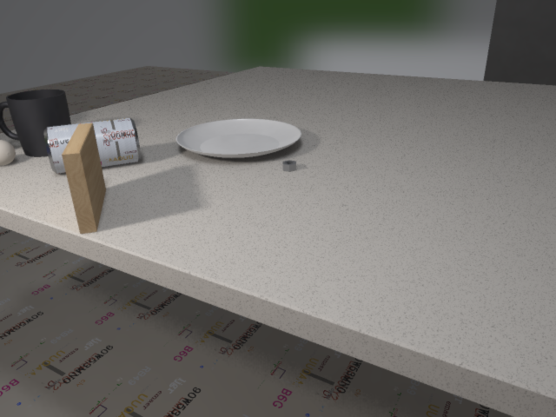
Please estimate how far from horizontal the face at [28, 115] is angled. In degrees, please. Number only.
89

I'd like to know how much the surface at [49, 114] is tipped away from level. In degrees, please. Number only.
89

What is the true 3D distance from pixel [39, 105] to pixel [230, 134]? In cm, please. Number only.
30.4

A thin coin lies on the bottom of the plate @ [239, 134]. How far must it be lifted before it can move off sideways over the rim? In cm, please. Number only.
1.8

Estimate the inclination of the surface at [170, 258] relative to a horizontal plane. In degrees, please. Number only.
0

